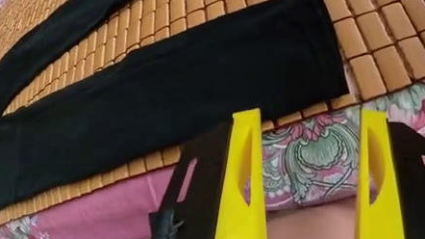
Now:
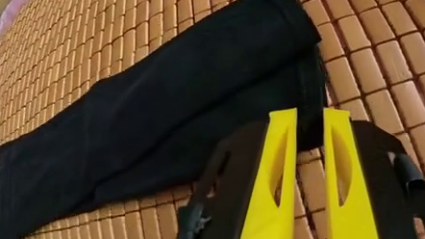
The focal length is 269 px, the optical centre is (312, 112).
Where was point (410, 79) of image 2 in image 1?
out of view
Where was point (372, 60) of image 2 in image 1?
out of view
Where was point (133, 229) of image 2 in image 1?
[133, 34]
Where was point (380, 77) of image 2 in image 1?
out of view
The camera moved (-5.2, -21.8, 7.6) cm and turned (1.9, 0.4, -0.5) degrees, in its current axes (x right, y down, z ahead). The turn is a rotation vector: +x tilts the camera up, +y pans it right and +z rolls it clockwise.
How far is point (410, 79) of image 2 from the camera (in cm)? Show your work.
Same point in image 1: out of view, so can't triangulate
Depth by eye ~ 22.5 cm
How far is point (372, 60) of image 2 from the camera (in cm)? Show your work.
Same point in image 1: out of view, so can't triangulate
Depth by eye ~ 23.5 cm
